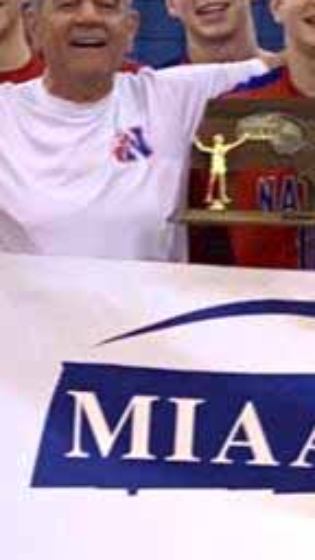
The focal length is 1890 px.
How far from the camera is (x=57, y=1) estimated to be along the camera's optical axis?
401 centimetres

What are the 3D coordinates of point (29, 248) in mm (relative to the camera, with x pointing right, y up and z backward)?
(-271, 67, -3994)

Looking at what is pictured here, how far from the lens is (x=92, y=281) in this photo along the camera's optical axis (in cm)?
383

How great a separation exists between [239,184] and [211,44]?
833 millimetres

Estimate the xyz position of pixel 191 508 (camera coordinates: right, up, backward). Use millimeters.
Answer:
(68, -458, -3799)

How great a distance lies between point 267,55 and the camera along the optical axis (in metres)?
4.55

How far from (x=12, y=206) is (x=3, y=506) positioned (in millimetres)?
639

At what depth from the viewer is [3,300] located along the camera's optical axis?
12.6 ft

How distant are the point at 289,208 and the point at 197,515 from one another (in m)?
0.68

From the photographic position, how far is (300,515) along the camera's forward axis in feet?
12.6

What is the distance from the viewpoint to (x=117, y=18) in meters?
4.03

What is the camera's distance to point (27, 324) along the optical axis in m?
3.83

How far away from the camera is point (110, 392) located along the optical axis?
12.6 feet

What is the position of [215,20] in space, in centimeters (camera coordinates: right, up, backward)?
(15, 66, -477)

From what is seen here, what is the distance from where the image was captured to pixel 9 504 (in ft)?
12.4

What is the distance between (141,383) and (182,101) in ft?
2.28

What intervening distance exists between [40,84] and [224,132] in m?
0.48

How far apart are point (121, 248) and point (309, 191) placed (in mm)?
412
